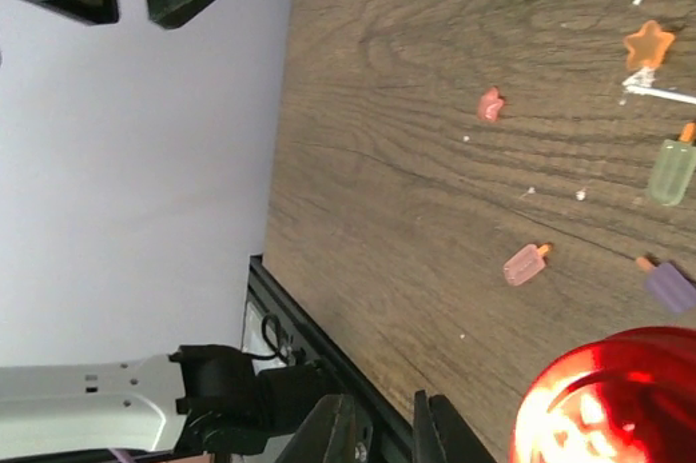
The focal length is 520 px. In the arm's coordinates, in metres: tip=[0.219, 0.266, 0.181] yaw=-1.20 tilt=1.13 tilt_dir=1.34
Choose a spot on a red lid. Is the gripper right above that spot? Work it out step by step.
Red lid: pixel (657, 447)
Spot straight below the gripper: (531, 403)
Offset right in the picture ≈ 0.029 m
Offset up in the picture ≈ -0.003 m
Picture right, in the arm's axes = (cos(yaw), sin(yaw)) = (cos(-1.20), sin(-1.20)) = (0.362, -0.932)
Picture up, in the arm's axes = (-sin(yaw), cos(yaw)) = (0.932, 0.362)
Move = offset right · picture right + offset up · picture up = 0.029 · (0.362, -0.932) + (-0.003) · (0.932, 0.362) = (0.008, -0.028) m
Goal = tip + move = (0.219, 0.266) + (0.008, -0.028) = (0.227, 0.238) m
Length of the move = √(0.008² + (-0.028)²) = 0.029 m
Lined up (within 0.02 m)? 0.029 ≥ 0.02, so no
